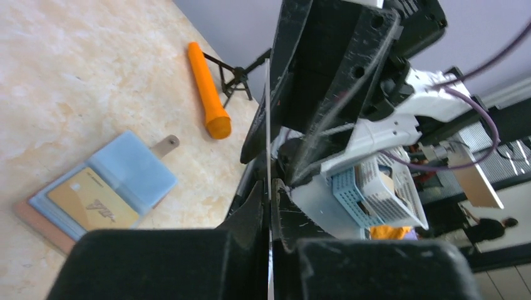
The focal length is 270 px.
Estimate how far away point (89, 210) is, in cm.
29.6
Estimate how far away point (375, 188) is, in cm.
81.2
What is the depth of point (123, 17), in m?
0.491
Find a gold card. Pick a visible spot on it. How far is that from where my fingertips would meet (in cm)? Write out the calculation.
Where the fingertips would meet: pixel (269, 185), depth ≈ 14.9 cm
Gold card: pixel (83, 196), depth ≈ 29.7 cm
Ahead = object depth - fingertip depth = 29.7 - 14.9 = 14.8 cm
Right of the fingertips ≈ -20.7 cm
Down from the fingertips ≈ 3.2 cm
Distance = √(ahead² + right² + down²) = √(14.8² + (-20.7)² + 3.2²) = 25.6 cm
